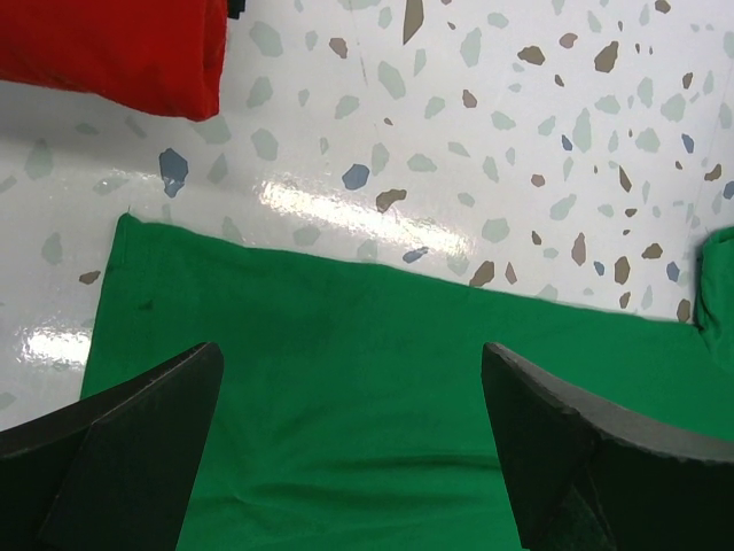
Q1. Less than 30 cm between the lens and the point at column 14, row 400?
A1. yes

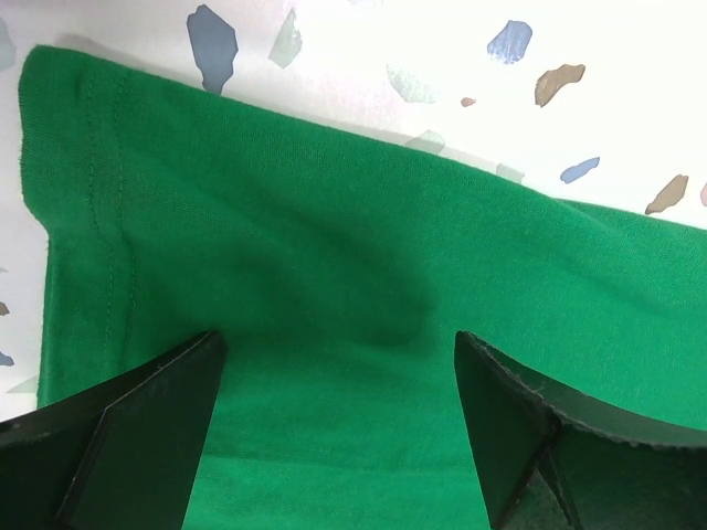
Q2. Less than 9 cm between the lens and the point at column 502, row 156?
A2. no

